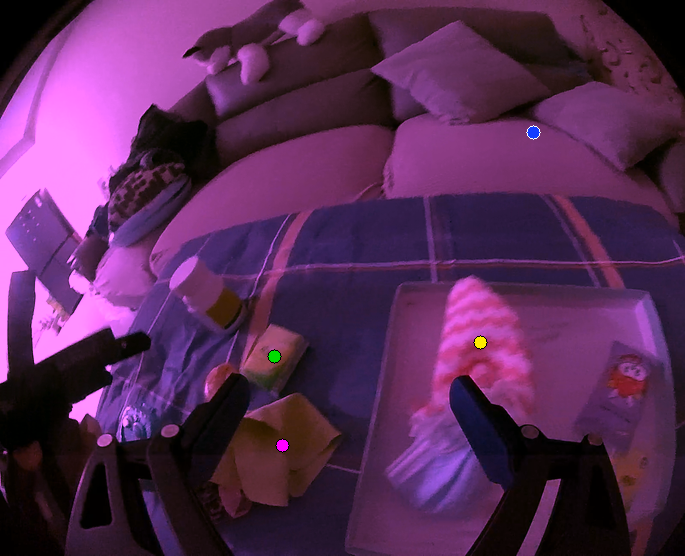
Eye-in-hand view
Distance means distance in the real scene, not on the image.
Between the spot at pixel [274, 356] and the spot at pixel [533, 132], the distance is 72 centimeters.
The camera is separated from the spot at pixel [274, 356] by 25 centimeters.
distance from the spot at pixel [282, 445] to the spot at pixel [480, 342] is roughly 17 centimeters
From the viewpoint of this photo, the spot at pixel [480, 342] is 16 centimeters away.
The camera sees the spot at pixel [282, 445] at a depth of 19 centimeters.
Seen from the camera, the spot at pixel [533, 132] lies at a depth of 42 centimeters.
